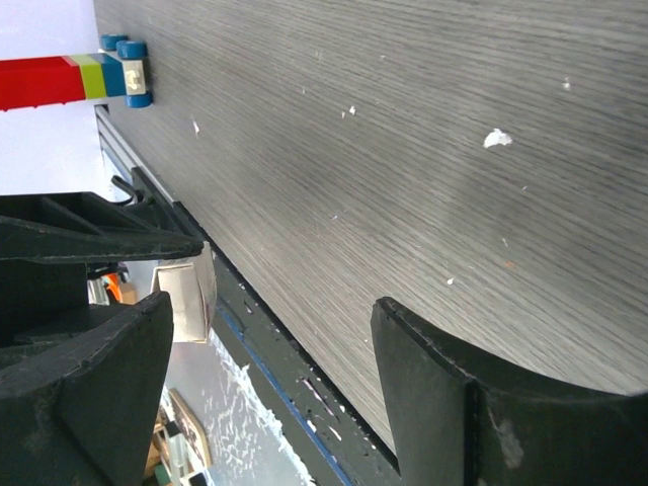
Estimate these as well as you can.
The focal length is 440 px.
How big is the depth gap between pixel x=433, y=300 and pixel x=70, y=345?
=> 4.5 in.
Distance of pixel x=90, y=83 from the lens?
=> 15.6 in.
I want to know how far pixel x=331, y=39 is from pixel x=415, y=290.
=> 5.0 in.
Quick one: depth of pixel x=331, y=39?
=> 8.3 in.
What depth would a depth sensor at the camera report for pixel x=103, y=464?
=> 3.4 in.
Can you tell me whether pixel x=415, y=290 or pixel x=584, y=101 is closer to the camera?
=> Pixel x=584, y=101.
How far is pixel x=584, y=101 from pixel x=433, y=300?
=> 3.9 in.
